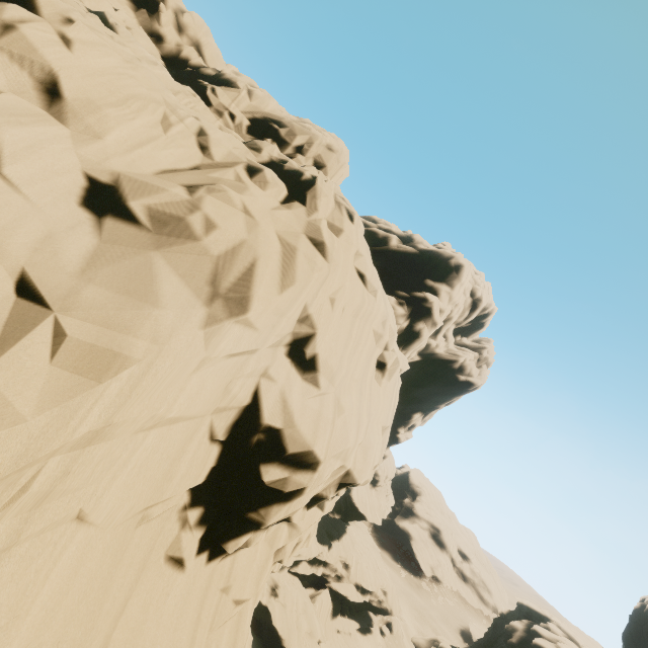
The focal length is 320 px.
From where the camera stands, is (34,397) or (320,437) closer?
(34,397)

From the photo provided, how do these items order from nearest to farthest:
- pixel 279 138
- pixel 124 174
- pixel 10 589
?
pixel 10 589 < pixel 124 174 < pixel 279 138

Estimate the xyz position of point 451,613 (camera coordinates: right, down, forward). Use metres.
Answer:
(28.56, 64.96, 72.81)

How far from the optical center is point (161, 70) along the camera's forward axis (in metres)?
14.4

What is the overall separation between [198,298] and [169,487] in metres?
4.27

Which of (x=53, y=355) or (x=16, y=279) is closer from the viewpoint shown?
(x=53, y=355)

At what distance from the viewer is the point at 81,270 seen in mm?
5883

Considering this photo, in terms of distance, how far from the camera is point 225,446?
879 cm

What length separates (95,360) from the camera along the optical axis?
4902 millimetres

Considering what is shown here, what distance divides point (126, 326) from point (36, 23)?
8950mm

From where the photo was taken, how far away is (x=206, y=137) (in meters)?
11.6

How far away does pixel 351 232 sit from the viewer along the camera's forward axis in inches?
510

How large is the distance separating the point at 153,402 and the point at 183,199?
205 inches

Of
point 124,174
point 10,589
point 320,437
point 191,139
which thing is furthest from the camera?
point 191,139

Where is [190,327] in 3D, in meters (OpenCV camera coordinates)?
(-2.57, 0.07, 6.26)

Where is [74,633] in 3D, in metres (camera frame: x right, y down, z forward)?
(-4.22, 5.22, 5.47)

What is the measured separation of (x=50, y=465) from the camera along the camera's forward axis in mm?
4531

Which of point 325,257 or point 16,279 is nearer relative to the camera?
point 16,279

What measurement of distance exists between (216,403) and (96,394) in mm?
3302

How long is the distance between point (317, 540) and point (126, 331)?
4708 cm

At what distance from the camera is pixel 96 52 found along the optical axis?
9.19m

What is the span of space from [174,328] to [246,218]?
452 centimetres

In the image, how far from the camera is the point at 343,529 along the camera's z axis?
49.9 meters
